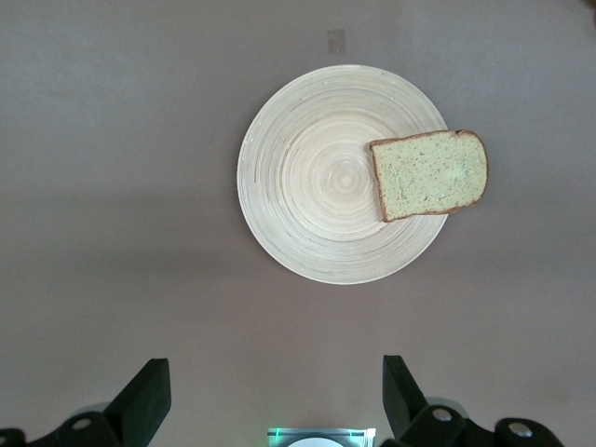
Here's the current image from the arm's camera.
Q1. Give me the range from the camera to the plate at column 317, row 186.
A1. Roughly 0.52 m.

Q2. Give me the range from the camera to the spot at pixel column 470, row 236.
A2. Roughly 0.55 m.

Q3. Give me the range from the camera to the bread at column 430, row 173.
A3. Roughly 0.48 m.

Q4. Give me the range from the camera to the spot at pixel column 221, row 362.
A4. Roughly 0.61 m.

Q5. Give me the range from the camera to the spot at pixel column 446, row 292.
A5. Roughly 0.58 m.

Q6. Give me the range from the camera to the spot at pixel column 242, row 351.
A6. Roughly 0.60 m.

